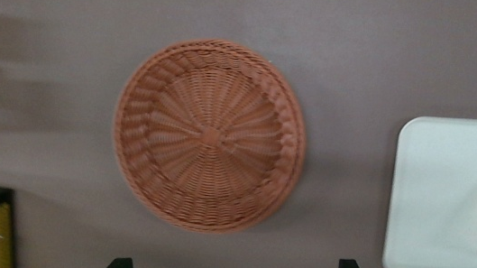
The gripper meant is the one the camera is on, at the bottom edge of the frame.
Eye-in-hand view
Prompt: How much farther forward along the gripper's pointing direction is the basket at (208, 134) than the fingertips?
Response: roughly 16.1 in

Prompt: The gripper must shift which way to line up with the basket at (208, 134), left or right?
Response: left

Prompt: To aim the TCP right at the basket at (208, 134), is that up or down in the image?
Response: up

